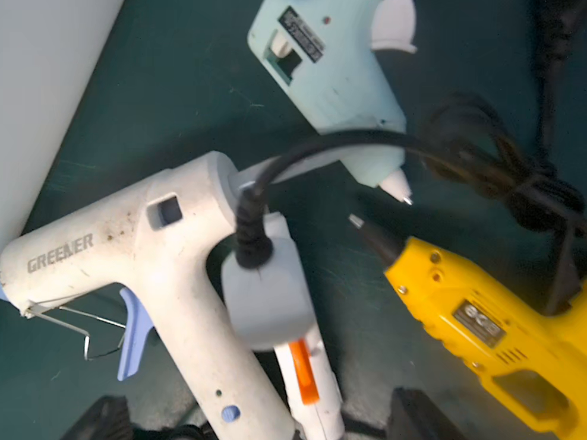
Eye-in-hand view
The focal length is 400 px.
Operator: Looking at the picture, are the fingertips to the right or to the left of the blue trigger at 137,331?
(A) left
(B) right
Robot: (B)
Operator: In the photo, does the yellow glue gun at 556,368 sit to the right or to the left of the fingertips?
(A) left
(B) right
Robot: (B)
